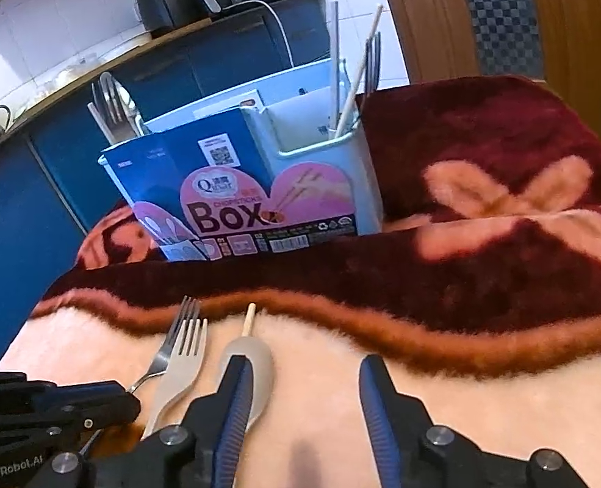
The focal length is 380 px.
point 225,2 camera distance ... 1185 millimeters
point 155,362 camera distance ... 216 millimeters
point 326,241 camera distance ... 258 millimeters
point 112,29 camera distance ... 1136 millimeters
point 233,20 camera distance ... 988 millimeters
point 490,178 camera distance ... 261 millimeters
